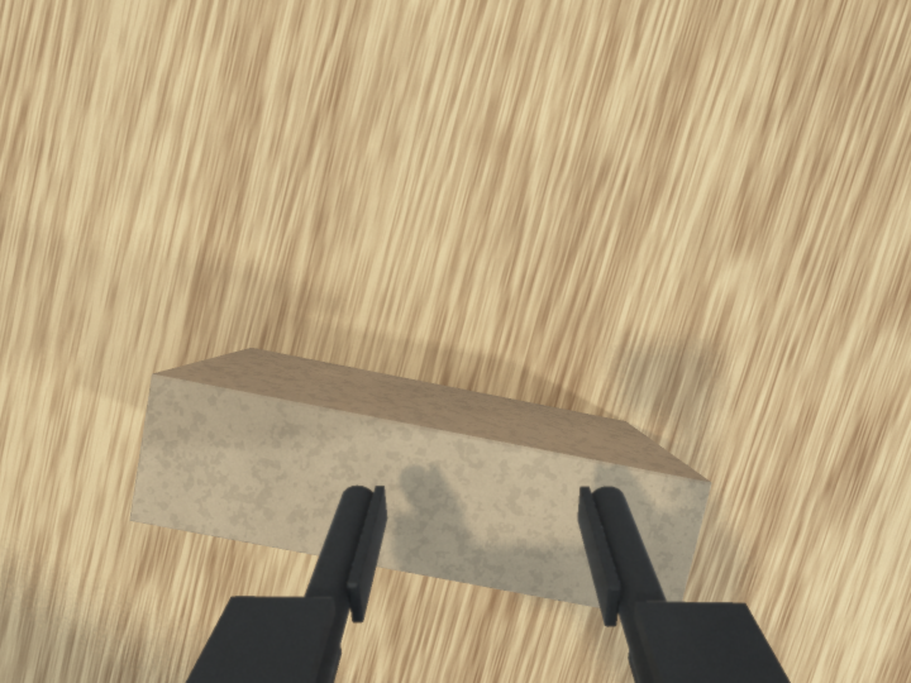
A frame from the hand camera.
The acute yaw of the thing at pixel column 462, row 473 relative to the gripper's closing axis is 12 deg.
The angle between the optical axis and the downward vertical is 5 deg.
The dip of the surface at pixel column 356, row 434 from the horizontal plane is 0 deg.
